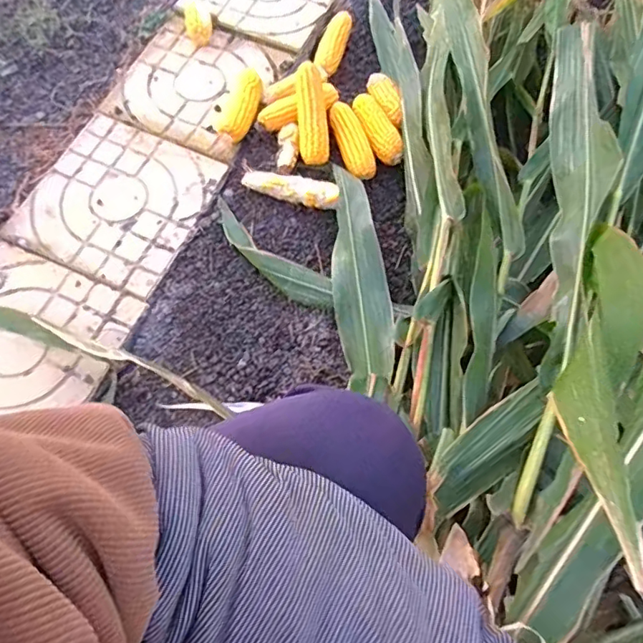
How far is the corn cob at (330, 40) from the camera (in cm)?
102.8
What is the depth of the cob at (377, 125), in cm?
94.3
